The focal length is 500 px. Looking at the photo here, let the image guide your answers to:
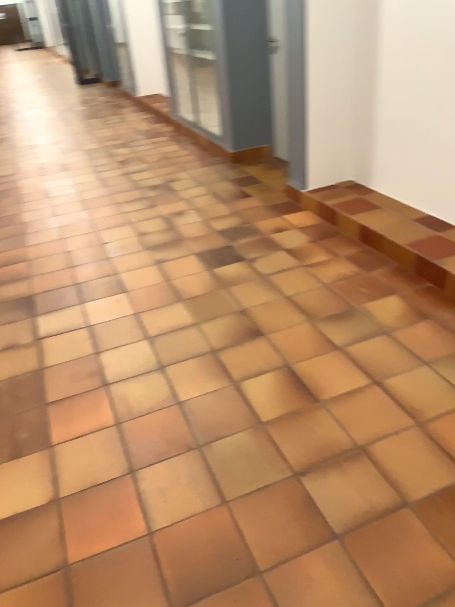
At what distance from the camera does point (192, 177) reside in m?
4.54

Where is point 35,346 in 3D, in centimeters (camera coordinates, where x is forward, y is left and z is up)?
(245, 93, -24)

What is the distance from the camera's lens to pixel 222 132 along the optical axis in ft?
15.6

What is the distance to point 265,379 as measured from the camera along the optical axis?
2100mm

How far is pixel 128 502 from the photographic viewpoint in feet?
5.35

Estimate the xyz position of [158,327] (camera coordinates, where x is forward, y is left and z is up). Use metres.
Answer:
(2.50, 0.34, -0.15)

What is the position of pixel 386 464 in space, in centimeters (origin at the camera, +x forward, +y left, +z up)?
(166, -53, -55)

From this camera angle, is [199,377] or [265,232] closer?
[199,377]

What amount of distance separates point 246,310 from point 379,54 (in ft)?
6.28

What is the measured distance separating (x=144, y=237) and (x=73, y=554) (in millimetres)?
2327

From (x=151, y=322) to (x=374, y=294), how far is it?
1.14 metres

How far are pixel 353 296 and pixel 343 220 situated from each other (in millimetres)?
874

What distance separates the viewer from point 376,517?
4.93 ft

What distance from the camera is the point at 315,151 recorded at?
11.6 ft

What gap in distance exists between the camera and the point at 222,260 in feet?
10.1

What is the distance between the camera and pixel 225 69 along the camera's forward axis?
4.43 metres

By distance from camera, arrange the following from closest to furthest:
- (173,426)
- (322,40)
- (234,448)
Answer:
(234,448) < (173,426) < (322,40)

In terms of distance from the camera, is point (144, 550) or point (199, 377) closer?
point (144, 550)

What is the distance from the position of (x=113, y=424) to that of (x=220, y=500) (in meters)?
0.56

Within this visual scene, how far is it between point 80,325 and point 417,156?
219cm

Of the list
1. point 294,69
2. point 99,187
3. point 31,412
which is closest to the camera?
point 31,412

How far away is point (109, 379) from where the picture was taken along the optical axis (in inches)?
85.9

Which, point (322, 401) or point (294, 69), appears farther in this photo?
point (294, 69)
